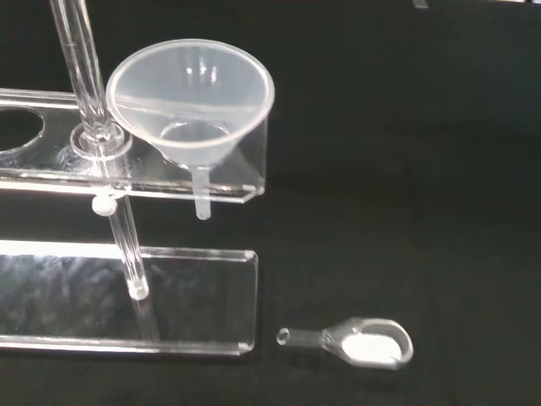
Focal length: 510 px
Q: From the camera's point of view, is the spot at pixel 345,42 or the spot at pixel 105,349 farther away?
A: The spot at pixel 345,42.
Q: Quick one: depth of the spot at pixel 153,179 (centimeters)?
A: About 29.0 cm.
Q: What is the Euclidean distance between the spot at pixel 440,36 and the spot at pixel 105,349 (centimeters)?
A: About 62.7 cm.
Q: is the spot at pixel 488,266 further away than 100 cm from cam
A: No.
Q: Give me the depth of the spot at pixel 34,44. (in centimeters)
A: About 68.7 cm.
